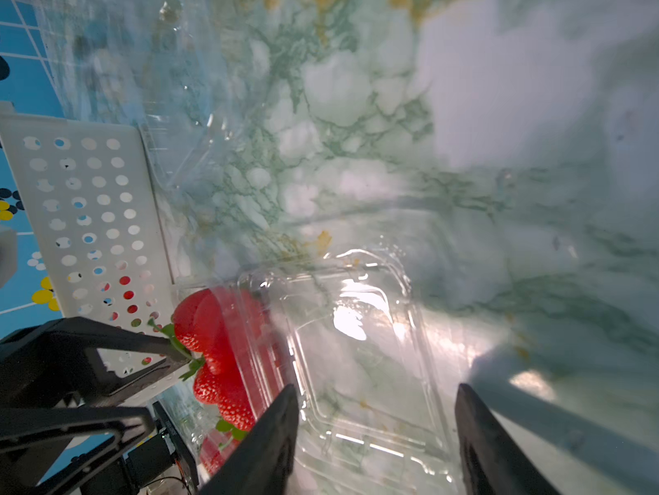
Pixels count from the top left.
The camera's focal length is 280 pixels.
Which has the lower depth value, the spot at column 339, row 384 or the spot at column 478, row 381?
Answer: The spot at column 478, row 381.
The spot at column 340, row 477 — depth?
Answer: 157 millimeters.
Work out which of the spot at column 255, row 28 and the spot at column 101, row 284 is closer to the camera.
Answer: The spot at column 255, row 28.
closer one? the spot at column 569, row 180 / the spot at column 50, row 214
Answer: The spot at column 569, row 180.
Find the real distance, not the image one, between the spot at column 255, row 28 and the spot at column 101, row 284.
Answer: 244 millimeters.
For the log: distance between the spot at column 340, row 477 and the spot at column 478, row 381?
Answer: 114 millimeters.
